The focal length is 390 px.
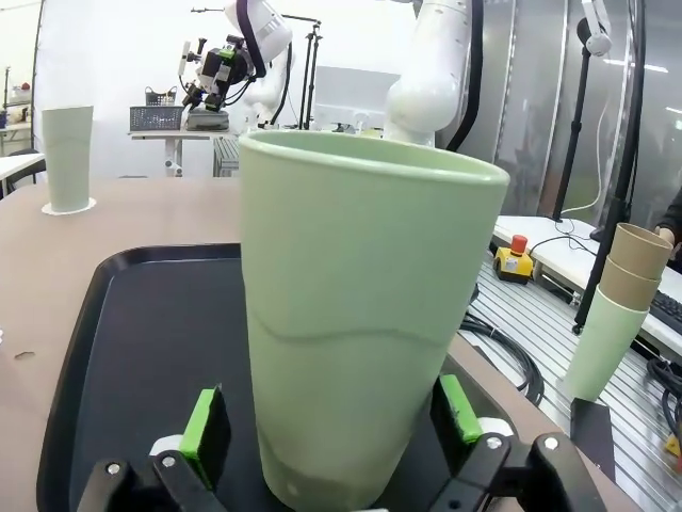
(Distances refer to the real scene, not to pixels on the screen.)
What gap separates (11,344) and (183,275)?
0.19 m

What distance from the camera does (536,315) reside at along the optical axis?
0.66m

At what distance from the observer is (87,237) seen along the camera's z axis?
1.494 ft

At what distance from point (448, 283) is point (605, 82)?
105.06 inches

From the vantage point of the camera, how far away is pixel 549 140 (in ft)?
7.57

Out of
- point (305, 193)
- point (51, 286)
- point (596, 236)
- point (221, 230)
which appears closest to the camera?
point (305, 193)

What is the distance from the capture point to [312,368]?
10.7 cm

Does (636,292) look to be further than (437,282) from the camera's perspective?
Yes

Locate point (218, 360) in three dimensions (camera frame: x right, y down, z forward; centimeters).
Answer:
(-8.2, 6.9, 26.4)

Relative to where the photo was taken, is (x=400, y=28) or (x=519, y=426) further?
(x=400, y=28)

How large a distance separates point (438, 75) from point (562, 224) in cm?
76.8

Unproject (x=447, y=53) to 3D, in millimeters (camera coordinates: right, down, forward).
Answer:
(184, -341, 545)

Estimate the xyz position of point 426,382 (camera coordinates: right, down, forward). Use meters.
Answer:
(0.030, 0.038, 0.118)

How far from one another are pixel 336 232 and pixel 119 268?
0.35 meters

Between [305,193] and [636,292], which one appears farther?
[636,292]

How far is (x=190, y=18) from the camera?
7.108 ft

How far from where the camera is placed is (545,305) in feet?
2.32

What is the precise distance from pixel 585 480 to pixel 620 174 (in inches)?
19.74

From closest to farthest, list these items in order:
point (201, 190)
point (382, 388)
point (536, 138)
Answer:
point (382, 388) < point (201, 190) < point (536, 138)

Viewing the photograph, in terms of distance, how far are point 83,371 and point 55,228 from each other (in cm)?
37.1

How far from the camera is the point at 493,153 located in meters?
2.76

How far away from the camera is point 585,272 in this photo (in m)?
0.71

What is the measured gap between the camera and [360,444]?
0.12 metres
